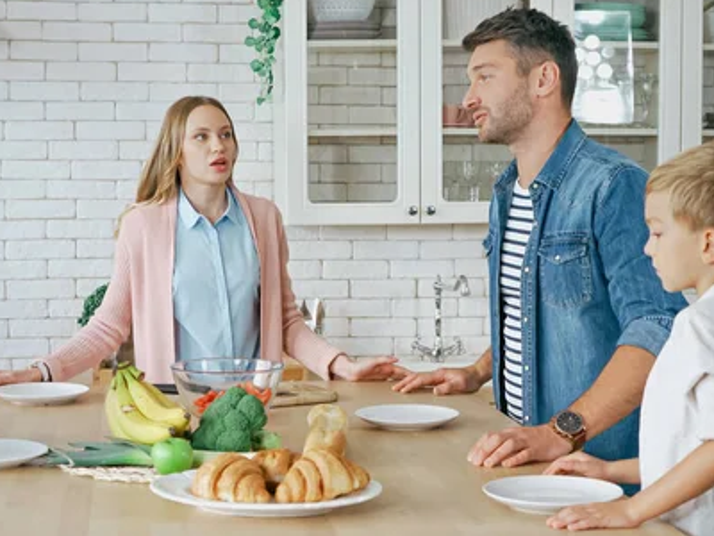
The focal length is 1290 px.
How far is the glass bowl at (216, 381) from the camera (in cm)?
230.9
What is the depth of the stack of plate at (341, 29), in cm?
455.1
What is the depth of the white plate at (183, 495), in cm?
173.9
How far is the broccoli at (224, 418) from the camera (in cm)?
208.0
